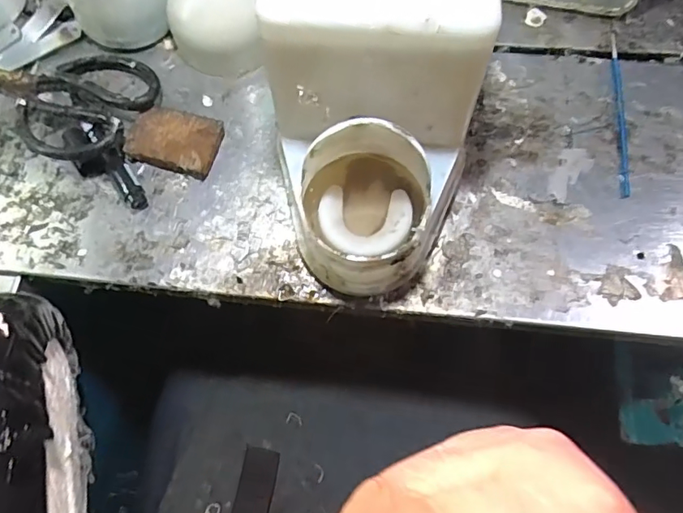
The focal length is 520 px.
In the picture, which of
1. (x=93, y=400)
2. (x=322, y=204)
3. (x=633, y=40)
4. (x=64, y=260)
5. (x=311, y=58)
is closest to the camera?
(x=311, y=58)

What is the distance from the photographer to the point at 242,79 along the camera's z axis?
1.417 ft

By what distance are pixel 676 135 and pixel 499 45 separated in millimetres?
164

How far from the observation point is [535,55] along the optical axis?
1.491 ft

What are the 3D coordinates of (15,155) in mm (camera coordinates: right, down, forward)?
(-267, -83, 424)

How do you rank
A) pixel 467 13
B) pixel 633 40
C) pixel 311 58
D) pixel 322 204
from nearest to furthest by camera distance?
1. pixel 467 13
2. pixel 311 58
3. pixel 322 204
4. pixel 633 40

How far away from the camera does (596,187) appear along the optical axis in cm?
40.5

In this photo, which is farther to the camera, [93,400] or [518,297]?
[93,400]

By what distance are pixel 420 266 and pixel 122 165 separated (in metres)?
0.242

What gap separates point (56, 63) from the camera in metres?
0.449

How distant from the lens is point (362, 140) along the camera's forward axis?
352 millimetres

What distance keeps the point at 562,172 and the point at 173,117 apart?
316 millimetres

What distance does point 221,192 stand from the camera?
0.410m

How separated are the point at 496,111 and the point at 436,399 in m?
0.418

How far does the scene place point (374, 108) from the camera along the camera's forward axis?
33.1cm

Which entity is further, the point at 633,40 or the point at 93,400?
the point at 93,400

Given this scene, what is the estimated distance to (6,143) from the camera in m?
0.426

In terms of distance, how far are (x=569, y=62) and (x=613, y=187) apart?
12.3 cm

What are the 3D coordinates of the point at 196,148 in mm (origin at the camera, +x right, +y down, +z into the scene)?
(-114, -86, 409)

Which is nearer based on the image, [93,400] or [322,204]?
[322,204]

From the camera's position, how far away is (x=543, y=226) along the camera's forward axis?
0.395 m

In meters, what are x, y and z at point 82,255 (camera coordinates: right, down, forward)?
(-0.198, -0.001, 0.396)

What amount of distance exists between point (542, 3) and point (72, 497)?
0.501 metres
